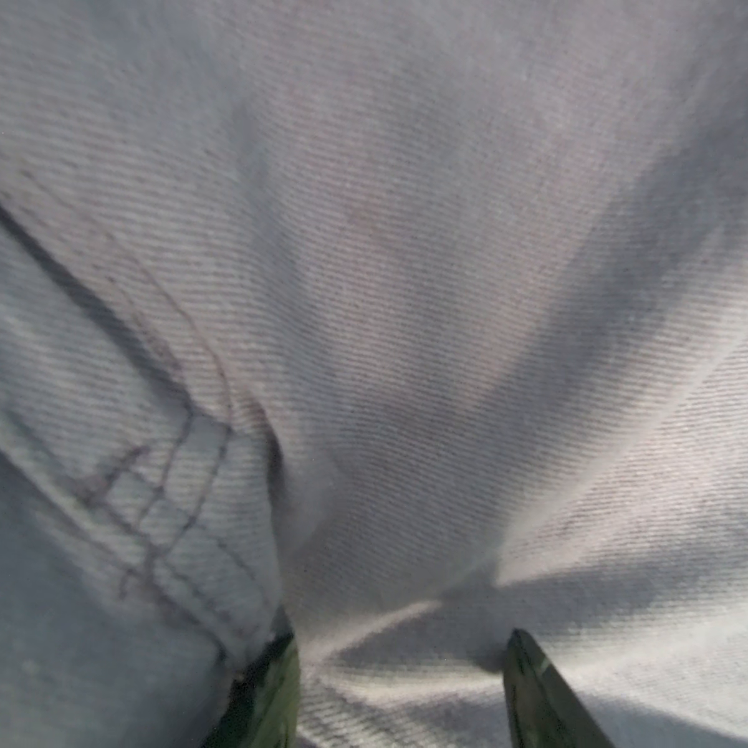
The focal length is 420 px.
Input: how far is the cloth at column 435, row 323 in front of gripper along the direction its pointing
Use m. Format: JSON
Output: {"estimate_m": 0.021}
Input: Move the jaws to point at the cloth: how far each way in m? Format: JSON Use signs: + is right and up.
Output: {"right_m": 0.008, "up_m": 0.063}
